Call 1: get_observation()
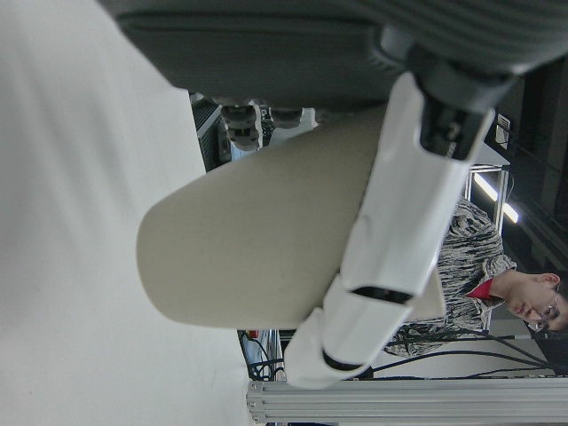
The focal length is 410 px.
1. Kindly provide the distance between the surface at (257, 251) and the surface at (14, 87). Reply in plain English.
The 3D distance between the surface at (257, 251) and the surface at (14, 87) comes to 18.6 cm.
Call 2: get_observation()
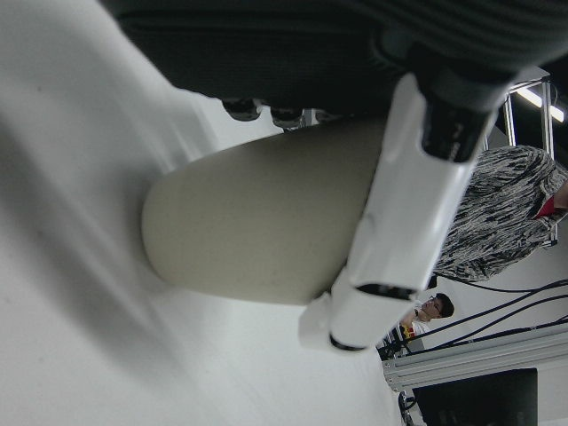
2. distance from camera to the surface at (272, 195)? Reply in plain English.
The camera is separated from the surface at (272, 195) by 12.1 cm.
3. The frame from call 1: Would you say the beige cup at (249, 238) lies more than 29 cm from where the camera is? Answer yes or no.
No
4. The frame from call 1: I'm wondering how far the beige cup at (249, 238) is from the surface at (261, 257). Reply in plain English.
The straight-line distance between the surface at (261, 257) and the beige cup at (249, 238) is 0.6 cm.
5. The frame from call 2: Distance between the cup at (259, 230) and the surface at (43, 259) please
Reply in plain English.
The straight-line distance between the cup at (259, 230) and the surface at (43, 259) is 6.7 cm.
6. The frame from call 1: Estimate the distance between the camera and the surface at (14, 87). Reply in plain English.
The camera sees the surface at (14, 87) at a depth of 21.8 cm.
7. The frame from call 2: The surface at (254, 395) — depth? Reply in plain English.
The distance from the camera to the surface at (254, 395) is 23.7 cm.
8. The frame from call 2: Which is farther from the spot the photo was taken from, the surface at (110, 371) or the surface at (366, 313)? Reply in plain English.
Measured from the camera, the farther of the surface at (110, 371) and the surface at (366, 313) is the surface at (110, 371).
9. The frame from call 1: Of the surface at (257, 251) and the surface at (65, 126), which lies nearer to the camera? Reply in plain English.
Comparing the surface at (257, 251) and the surface at (65, 126), the smaller distance from the camera belongs to the surface at (257, 251).
